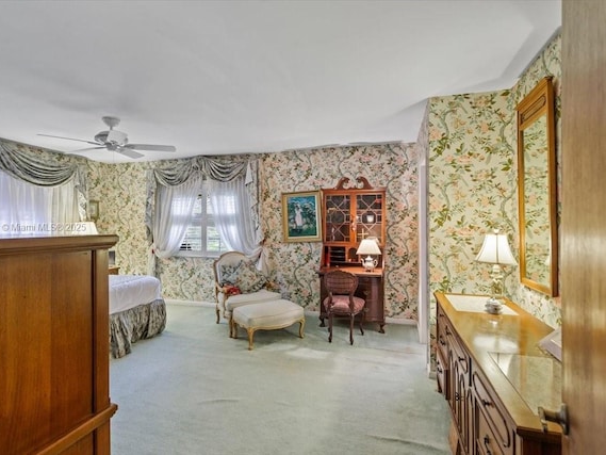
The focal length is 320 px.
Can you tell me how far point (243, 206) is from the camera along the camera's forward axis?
4.93 meters

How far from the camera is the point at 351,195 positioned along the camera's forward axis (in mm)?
4425

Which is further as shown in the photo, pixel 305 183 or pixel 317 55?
pixel 305 183

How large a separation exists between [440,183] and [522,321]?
1.25 m

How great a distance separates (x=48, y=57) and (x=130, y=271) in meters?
4.26

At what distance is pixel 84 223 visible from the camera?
442cm

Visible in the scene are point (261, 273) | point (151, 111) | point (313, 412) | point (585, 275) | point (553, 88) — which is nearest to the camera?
point (585, 275)

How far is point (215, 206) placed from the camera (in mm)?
5049

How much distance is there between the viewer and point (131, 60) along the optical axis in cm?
207

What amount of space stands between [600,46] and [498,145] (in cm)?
232

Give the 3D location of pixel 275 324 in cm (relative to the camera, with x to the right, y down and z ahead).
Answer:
(-32, 111, 361)

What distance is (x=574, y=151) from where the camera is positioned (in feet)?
2.53

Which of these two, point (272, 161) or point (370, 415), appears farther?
point (272, 161)

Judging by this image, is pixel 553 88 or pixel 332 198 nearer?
pixel 553 88

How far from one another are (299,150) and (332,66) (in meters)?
2.54

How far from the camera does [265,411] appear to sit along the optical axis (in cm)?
236

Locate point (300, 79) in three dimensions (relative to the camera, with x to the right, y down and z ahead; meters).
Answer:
(-0.02, -1.13, 2.42)

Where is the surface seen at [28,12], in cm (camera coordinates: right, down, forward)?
(-141, -110, 157)

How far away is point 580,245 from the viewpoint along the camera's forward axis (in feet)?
2.41

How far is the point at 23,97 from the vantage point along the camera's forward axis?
2.64m

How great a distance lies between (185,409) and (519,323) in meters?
2.38

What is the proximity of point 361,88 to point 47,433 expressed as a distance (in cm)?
271

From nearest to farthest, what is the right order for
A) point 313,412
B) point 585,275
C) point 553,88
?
point 585,275 < point 553,88 < point 313,412
